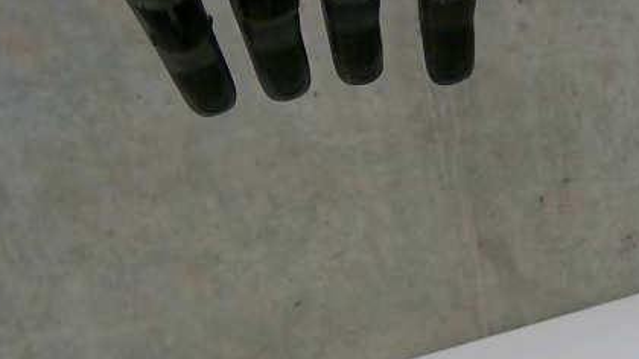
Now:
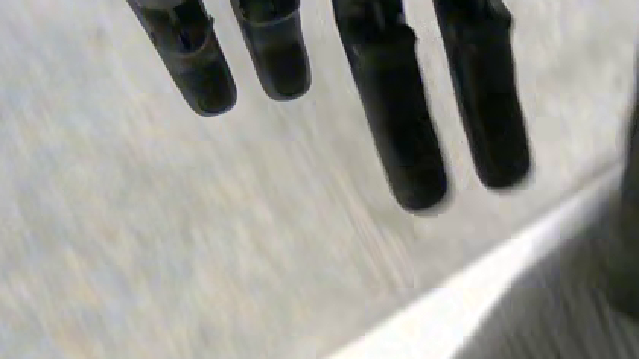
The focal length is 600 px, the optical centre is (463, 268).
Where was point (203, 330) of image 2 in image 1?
[299, 301]
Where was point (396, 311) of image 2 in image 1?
[471, 336]
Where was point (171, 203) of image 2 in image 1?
[309, 181]
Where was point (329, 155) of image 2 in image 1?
[460, 178]
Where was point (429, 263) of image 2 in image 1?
[516, 303]
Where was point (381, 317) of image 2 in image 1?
[455, 338]
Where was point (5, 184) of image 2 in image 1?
[179, 125]
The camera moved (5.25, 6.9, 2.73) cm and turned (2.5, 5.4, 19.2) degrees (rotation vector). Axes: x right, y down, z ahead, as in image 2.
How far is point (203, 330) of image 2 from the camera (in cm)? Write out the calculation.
Match in image 1: (299, 301)
Lens distortion: small
Corrected for the turn = (299, 301) rotated by (-2.5, -5.4, -19.2) degrees = (262, 392)
Disparity in y = 392 − 330 = 62 px
Pixels from centre = 392 − 268 = 124 px
Depth = (focal length × move down − pixels from centre × move ahead) / disparity = (600 × 6.9 − 124 × 2.73) / 62 = (4140 − 338.52) / 62 = 3801.48 / 62 = 61.3 cm
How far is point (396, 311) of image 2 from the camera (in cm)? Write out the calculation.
Match in image 1: (471, 336)
Lens distortion: small
Corrected for the turn = (471, 336) rotated by (-2.5, -5.4, -19.2) degrees = (442, 365)
Disparity in y = 365 − 311 = 54 px
Pixels from centre = 365 − 268 = 97 px
Depth = (focal length × move down − pixels from centre × move ahead) / disparity = (600 × 6.9 − 97 × 2.73) / 54 = (4140 − 264.81) / 54 = 3875.19 / 54 = 71.8 cm
